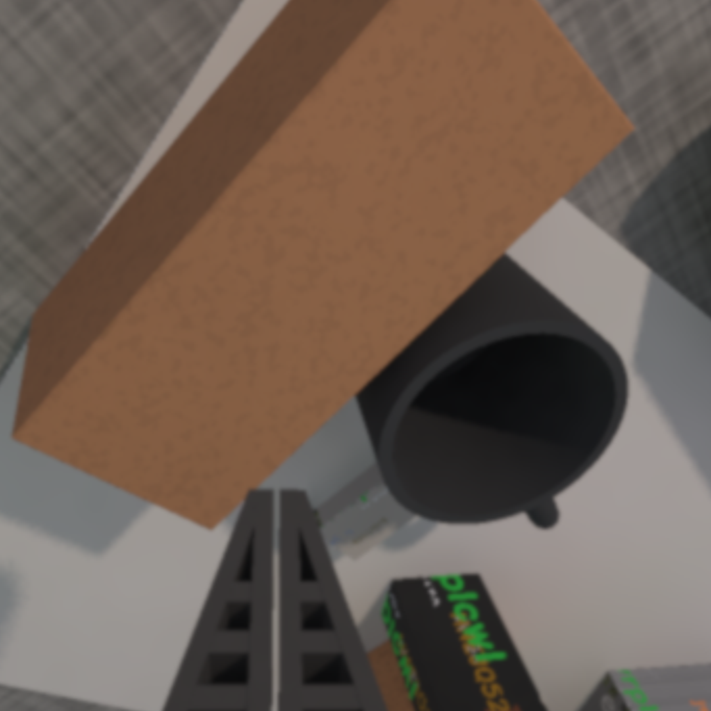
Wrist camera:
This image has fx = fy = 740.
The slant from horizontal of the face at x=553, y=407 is 87°.
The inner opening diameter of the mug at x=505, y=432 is 2.5 inches.
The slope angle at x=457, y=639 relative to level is 90°.
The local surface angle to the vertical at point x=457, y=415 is 3°.
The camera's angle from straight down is 38°.
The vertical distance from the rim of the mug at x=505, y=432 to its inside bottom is 2.4 inches.
